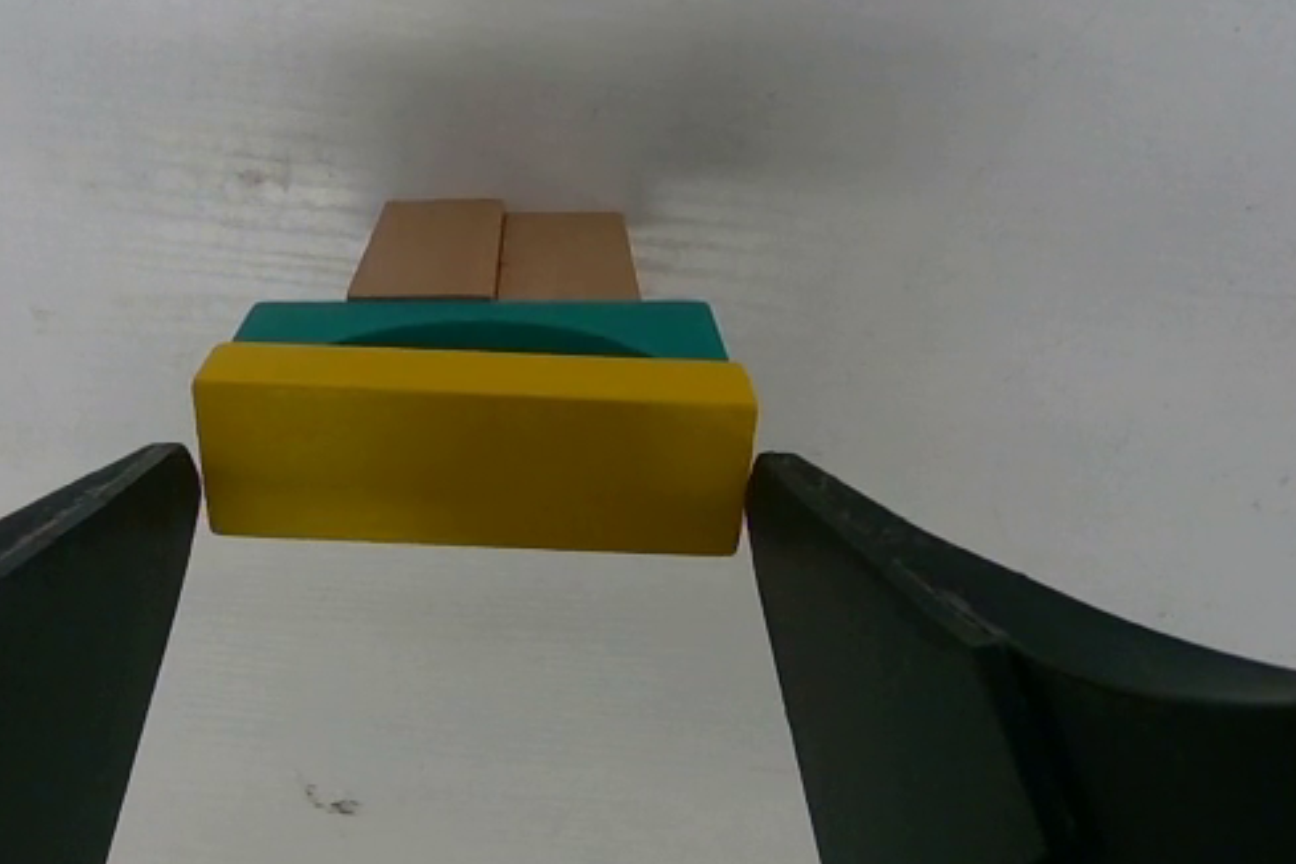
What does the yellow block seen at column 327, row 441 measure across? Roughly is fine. roughly 3 cm
